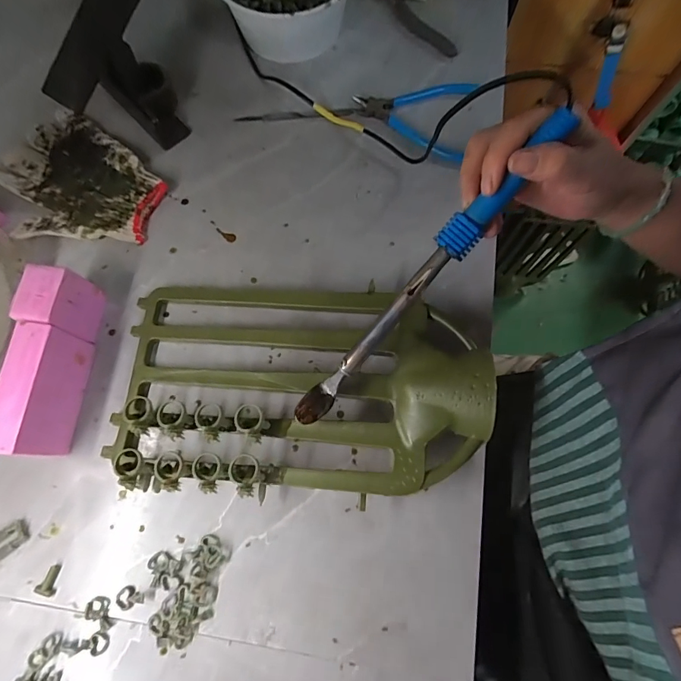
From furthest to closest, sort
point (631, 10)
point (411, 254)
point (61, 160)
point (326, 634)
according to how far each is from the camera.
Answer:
point (631, 10)
point (61, 160)
point (411, 254)
point (326, 634)

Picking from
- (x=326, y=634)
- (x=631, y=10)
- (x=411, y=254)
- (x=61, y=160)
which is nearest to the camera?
(x=326, y=634)

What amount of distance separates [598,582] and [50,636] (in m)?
0.448

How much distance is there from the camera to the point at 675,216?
13.26 inches

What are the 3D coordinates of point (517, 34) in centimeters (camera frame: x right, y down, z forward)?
(27.6, -47.5, 64.4)

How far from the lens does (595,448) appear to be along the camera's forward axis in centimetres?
32.2

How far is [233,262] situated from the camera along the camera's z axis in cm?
44.3

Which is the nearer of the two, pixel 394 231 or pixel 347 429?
pixel 347 429

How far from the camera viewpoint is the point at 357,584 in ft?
1.165

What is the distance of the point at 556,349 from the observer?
1192 mm

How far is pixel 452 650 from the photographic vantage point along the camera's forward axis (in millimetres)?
339

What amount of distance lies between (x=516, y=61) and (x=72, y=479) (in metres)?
0.862

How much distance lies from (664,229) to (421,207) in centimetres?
22.1

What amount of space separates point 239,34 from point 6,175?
13.33 inches

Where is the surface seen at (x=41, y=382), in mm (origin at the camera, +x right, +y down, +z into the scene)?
(-252, 35, 349)

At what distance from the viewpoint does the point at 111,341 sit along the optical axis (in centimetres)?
42.0

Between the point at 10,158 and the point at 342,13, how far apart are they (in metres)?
0.427

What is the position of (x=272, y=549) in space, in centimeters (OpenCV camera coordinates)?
(-6.0, 18.3, 36.3)

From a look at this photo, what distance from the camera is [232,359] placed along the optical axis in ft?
1.354

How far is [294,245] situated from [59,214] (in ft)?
0.874

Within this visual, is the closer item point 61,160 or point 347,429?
point 347,429

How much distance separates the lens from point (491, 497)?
454 mm
